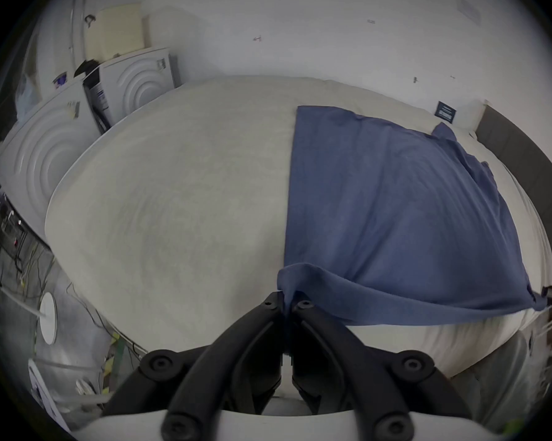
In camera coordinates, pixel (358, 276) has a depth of 0.151 m.
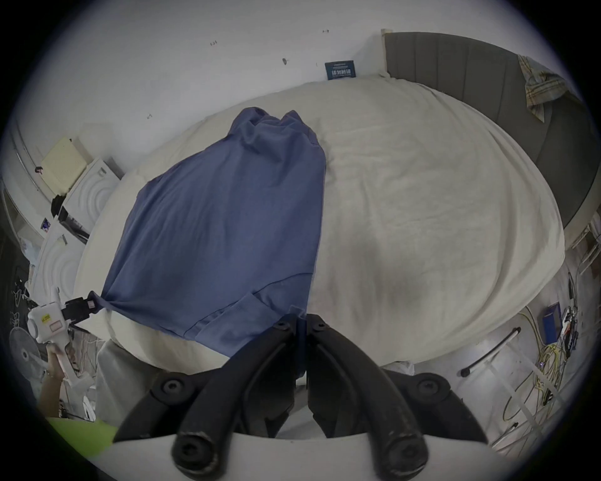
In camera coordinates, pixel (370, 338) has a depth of 0.158 m.
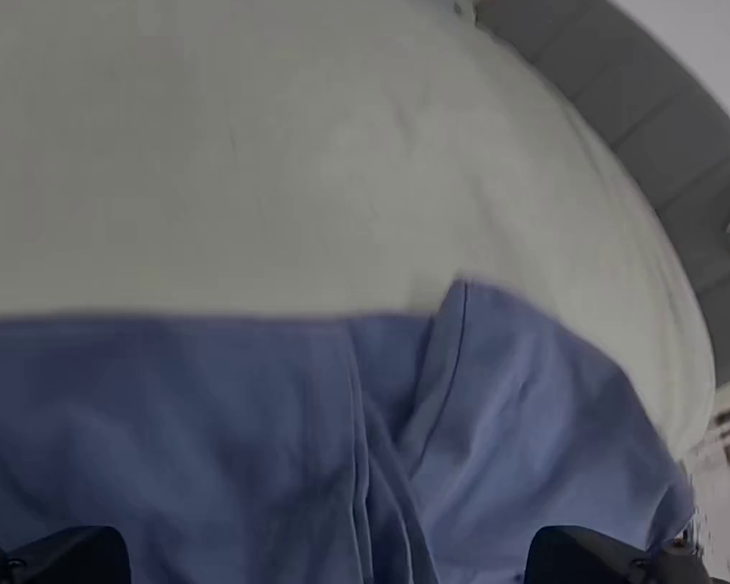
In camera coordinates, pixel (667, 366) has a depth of 0.453 m.
